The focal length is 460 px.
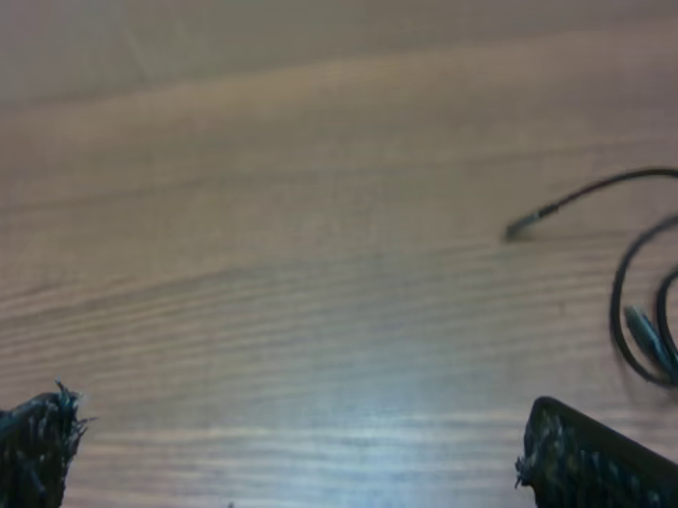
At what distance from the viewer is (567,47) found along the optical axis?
45.8 cm

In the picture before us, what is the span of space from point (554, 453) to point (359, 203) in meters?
0.293

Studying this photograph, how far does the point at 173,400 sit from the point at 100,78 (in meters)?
0.382

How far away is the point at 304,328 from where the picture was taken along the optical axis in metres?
0.313

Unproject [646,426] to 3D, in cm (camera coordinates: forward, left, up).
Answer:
(26.4, -16.9, -9.5)

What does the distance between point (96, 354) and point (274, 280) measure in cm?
13.7

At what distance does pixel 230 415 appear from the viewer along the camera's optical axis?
28.3cm

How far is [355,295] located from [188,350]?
0.122m

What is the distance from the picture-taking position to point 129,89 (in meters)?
0.491

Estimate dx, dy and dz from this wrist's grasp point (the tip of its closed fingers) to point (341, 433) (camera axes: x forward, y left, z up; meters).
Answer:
(0.178, -0.008, -0.072)

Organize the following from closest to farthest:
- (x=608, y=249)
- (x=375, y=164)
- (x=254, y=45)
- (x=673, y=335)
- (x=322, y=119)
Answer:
(x=673, y=335) < (x=608, y=249) < (x=375, y=164) < (x=322, y=119) < (x=254, y=45)

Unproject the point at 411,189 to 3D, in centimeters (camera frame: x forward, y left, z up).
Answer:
(37.3, -5.8, 5.2)

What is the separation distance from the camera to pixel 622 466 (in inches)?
2.82

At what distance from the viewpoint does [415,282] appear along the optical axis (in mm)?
326

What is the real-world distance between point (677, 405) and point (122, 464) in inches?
12.77

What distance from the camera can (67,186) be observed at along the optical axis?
0.413m

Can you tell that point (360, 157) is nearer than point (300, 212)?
No

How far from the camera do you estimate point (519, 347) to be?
0.294 metres

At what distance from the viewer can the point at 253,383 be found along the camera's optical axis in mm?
293

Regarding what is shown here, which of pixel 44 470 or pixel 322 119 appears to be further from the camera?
pixel 322 119

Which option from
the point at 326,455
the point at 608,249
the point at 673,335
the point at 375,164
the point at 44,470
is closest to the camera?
the point at 44,470

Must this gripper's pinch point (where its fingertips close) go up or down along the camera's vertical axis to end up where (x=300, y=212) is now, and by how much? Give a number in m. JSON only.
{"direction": "up", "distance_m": 0.068}

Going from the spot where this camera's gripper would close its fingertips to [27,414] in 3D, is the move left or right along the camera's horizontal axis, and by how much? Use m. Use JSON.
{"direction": "left", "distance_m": 0.047}

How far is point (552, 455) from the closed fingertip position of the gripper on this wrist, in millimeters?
48

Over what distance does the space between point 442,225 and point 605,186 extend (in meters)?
0.120

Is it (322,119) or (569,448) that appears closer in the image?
(569,448)

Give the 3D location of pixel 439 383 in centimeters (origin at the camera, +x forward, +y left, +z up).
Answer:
(28.5, -6.1, -7.9)
